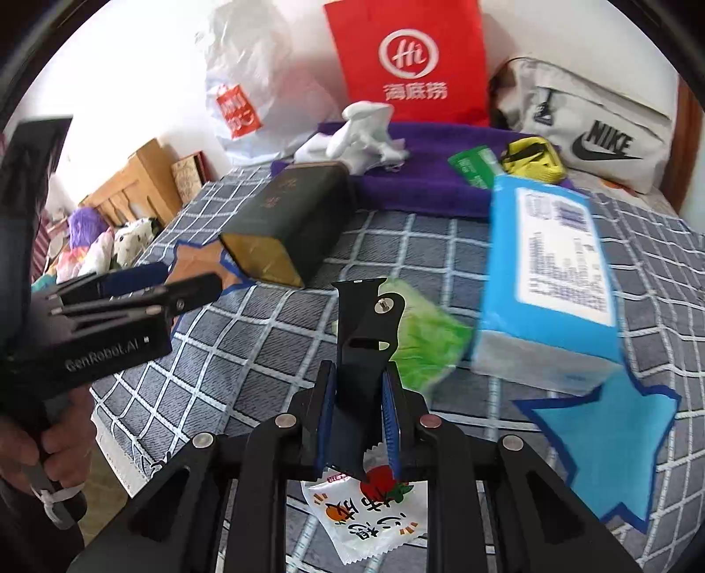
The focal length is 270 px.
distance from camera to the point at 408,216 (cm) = 26.1
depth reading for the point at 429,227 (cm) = 24.6
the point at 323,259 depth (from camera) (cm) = 24.2
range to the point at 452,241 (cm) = 22.9
